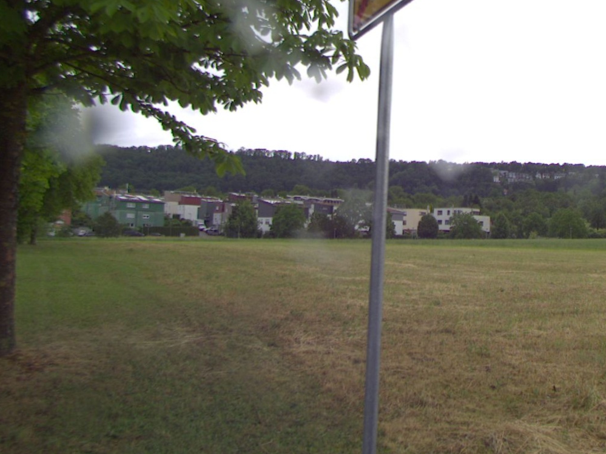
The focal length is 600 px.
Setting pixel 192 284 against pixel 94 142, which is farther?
pixel 94 142

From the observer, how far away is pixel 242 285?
39.4 feet

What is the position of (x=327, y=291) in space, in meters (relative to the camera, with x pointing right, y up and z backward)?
(0.45, -1.07, -10.50)

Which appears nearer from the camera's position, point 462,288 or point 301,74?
point 301,74

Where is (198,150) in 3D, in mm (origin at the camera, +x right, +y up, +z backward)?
(-937, 672, -5645)

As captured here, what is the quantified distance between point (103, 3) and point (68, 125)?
34.5 metres

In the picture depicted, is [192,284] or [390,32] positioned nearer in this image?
[390,32]

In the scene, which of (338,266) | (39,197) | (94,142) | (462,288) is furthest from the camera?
(94,142)

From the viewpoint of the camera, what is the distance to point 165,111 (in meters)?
5.59

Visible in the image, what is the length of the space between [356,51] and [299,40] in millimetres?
381

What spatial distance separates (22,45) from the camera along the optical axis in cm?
458

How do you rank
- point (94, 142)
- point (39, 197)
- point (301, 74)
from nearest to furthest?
point (301, 74)
point (39, 197)
point (94, 142)

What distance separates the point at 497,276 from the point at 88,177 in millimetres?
23490

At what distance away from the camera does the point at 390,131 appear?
2.53 meters

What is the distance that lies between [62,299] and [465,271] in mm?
11092

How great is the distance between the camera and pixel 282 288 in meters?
11.3

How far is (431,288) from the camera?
11764 millimetres

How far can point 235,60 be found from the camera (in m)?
4.35

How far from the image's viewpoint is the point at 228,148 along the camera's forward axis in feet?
18.9

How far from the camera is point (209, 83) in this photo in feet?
18.6

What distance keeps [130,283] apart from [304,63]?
10.3 metres

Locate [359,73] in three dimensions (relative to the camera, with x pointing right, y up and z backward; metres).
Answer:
(0.38, 0.99, -4.00)

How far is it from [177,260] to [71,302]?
11.1 meters
